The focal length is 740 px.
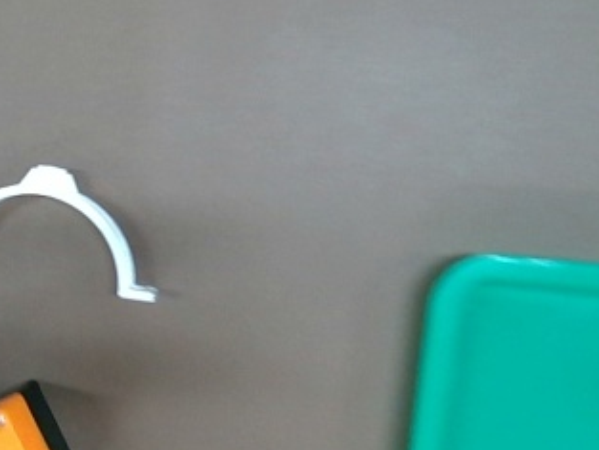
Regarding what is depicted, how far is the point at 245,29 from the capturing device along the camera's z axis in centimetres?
46.0

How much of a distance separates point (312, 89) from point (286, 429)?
0.221m

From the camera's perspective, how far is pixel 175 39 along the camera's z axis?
1.502ft

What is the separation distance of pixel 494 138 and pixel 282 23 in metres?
0.150

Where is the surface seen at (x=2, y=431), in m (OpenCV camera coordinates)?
(-0.173, 0.121, 0.414)

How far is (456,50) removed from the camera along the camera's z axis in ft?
1.535

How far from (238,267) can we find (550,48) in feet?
0.770

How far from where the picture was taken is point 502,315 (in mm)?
484

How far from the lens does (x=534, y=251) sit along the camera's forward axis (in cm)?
48.3

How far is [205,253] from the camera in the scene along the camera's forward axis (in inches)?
18.59

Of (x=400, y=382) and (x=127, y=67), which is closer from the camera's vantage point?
(x=127, y=67)

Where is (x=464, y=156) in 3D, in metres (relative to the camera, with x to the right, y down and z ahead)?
(0.102, -0.043, 0.475)

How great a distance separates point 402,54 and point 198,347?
0.225 m

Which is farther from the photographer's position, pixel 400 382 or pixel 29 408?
pixel 400 382

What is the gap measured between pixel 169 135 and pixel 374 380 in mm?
206

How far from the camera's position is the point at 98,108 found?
1.507ft

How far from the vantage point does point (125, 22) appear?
45.5 cm

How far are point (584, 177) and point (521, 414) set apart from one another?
6.22 inches

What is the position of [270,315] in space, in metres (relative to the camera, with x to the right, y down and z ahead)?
(-0.019, 0.058, 0.478)

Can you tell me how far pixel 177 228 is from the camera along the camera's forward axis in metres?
0.470
